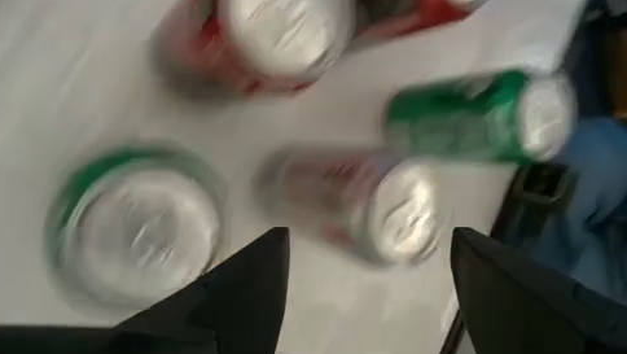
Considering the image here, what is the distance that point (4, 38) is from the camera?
22.0cm

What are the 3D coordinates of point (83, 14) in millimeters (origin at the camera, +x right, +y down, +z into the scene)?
(-130, -92, 237)

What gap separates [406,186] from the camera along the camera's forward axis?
8.18 inches

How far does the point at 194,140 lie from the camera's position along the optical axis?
0.28m

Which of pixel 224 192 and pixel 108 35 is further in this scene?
pixel 224 192

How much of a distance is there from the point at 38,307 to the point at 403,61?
31.6 centimetres

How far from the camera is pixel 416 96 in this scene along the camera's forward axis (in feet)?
1.07

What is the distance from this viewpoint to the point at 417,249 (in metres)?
0.21

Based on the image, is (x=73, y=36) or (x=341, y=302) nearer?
(x=73, y=36)

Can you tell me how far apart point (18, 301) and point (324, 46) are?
21.6 cm

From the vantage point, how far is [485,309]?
0.279 feet

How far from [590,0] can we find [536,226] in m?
0.31

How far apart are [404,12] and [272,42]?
0.12m

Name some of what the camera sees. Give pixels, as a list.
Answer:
- green can (136,222)

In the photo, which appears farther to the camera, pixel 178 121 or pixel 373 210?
pixel 178 121

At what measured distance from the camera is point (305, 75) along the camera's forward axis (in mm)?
169

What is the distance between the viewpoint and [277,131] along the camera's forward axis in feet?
1.00

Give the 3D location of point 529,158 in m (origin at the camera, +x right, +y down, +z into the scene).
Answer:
(0.136, -0.011, 0.260)
